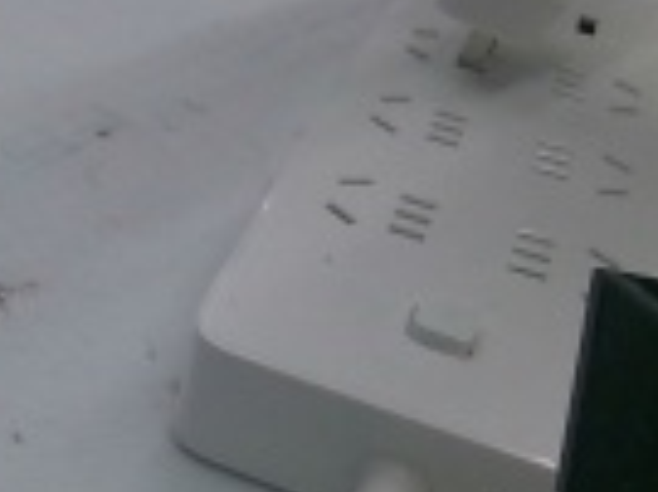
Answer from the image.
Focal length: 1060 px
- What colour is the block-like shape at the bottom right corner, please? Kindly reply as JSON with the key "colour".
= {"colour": "black"}
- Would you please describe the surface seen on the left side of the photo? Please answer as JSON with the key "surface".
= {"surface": "a pale, whitish surface with a few dark specks and smudges"}
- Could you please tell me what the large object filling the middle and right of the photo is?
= It looks like a power strip with several sets of socket slots.
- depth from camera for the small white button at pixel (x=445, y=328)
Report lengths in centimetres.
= 20.3
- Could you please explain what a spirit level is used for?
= A spirit level is used to check whether a surface is perfectly horizontal or vertical.
